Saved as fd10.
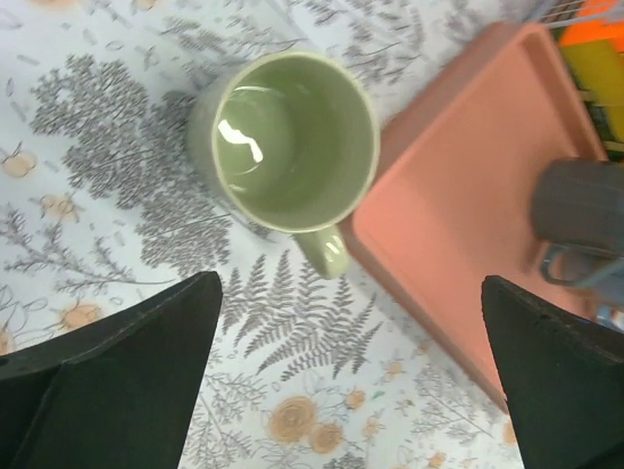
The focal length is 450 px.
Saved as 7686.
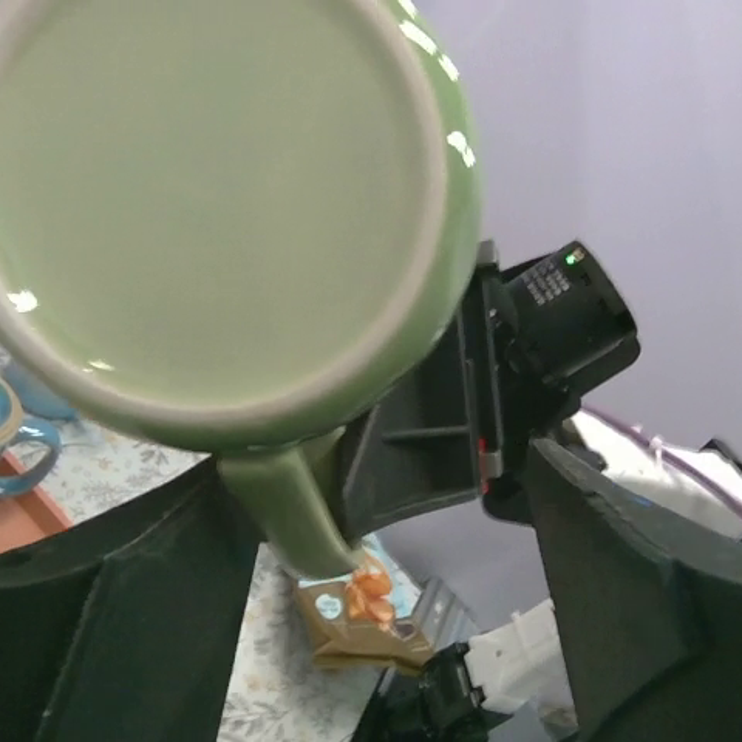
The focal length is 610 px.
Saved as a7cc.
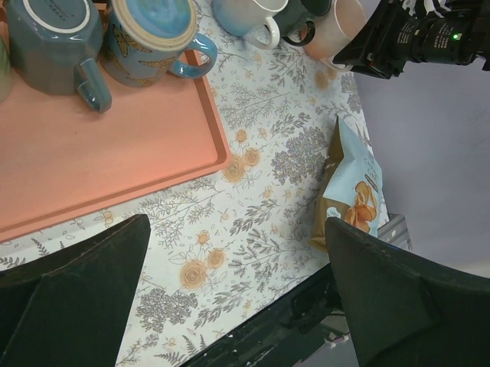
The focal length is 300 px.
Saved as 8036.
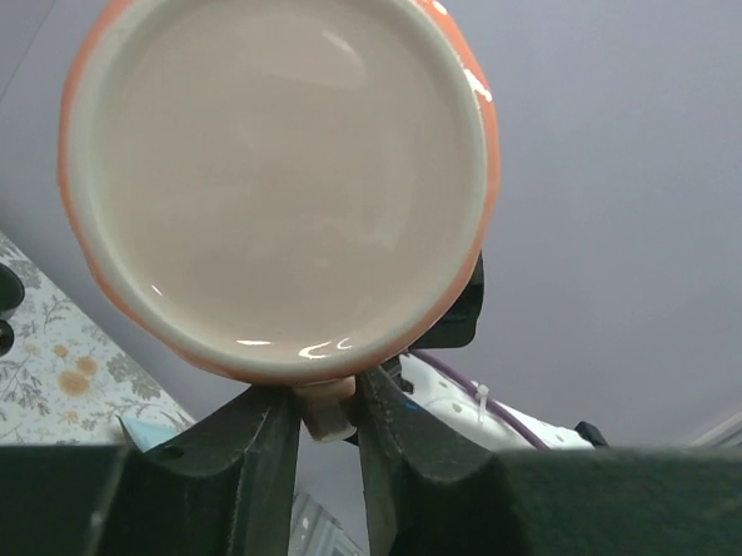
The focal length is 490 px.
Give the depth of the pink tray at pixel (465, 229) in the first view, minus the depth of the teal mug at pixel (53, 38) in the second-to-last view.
0.135 m.

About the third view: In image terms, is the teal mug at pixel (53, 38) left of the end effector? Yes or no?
Yes.

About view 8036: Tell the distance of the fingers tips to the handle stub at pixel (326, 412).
Approx. 0.030 m.

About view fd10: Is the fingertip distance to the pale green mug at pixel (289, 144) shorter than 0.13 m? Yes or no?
No.

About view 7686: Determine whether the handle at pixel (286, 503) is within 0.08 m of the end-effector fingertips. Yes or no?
Yes.

